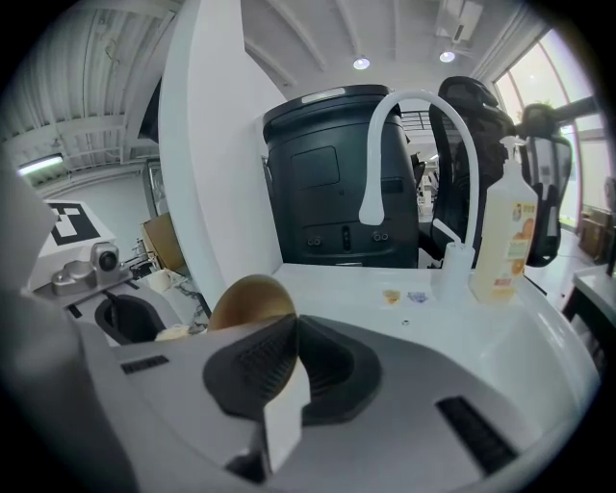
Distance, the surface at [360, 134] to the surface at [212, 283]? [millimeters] around 616 millimeters
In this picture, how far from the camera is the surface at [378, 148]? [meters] around 0.133 meters
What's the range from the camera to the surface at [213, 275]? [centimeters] around 33.3 centimeters
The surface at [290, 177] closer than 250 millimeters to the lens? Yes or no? no
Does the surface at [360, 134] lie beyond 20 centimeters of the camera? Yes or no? yes
